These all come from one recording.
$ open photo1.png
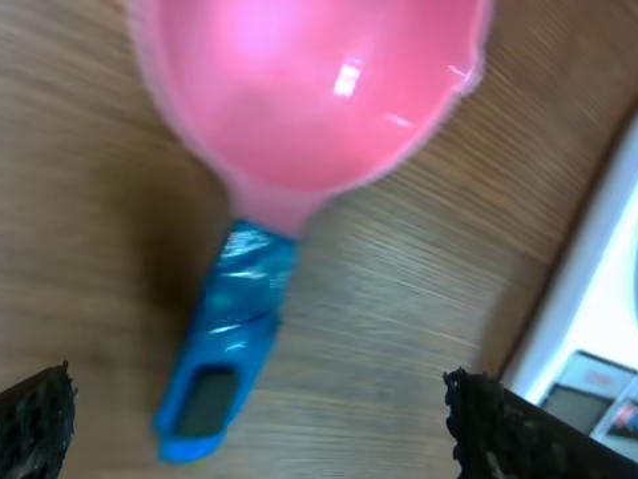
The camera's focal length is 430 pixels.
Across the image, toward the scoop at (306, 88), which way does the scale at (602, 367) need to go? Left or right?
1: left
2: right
1
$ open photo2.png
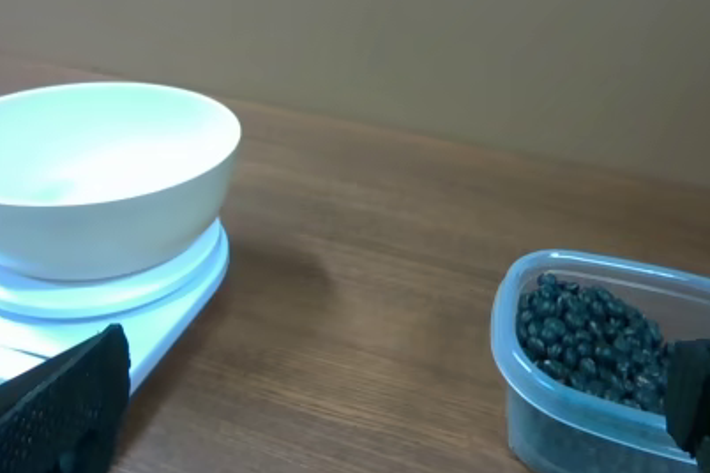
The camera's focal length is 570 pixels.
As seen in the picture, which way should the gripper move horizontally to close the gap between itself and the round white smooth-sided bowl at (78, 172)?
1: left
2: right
1
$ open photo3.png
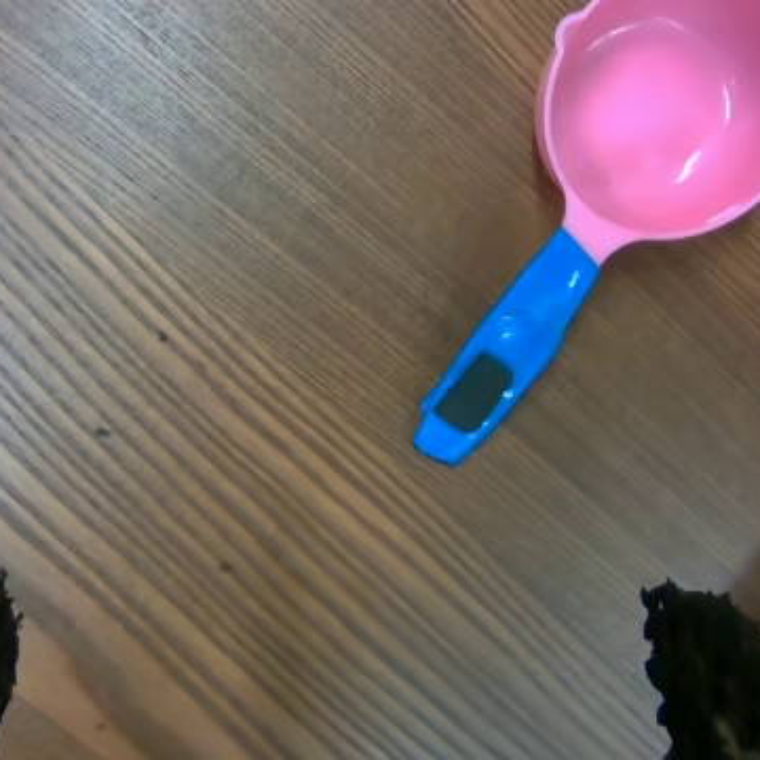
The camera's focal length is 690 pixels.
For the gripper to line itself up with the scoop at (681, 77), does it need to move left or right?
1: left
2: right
2
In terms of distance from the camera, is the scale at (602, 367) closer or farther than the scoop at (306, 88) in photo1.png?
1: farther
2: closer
1
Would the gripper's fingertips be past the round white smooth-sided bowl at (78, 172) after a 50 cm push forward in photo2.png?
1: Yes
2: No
1
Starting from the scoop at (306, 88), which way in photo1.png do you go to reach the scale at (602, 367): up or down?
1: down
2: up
1
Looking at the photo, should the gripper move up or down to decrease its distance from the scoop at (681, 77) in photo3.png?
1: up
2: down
1
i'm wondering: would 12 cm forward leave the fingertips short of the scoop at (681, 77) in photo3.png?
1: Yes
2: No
1
